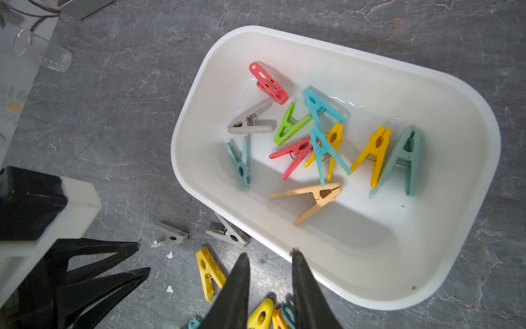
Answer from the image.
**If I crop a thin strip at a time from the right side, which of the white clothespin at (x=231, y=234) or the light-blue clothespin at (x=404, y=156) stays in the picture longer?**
the white clothespin

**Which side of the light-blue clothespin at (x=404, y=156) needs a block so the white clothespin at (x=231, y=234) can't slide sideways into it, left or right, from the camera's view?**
left

